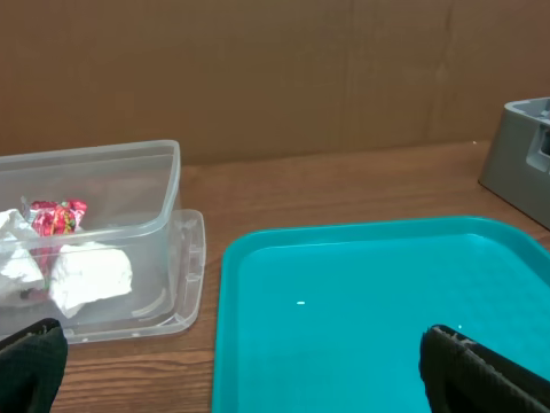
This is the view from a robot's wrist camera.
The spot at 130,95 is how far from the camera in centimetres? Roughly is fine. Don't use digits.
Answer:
fifty-four centimetres
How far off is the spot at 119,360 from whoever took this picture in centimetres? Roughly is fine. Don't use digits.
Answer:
twenty-eight centimetres
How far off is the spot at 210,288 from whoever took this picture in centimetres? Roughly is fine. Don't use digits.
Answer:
thirty-five centimetres
